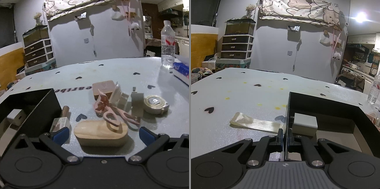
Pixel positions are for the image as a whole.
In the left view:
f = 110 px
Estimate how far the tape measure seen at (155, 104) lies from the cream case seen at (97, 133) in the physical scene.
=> 13.5 centimeters.
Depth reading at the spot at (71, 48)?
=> 128.5 centimeters.
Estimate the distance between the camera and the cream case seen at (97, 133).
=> 15.7 centimeters.
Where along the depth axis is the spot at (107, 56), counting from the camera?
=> 125.6 centimeters.
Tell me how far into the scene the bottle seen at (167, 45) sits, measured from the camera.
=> 35.9 centimeters.
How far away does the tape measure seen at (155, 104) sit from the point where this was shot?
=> 19.8 centimeters.
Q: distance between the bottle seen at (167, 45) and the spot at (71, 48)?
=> 117.5 centimeters.
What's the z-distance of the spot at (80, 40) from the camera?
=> 121.5 centimeters.
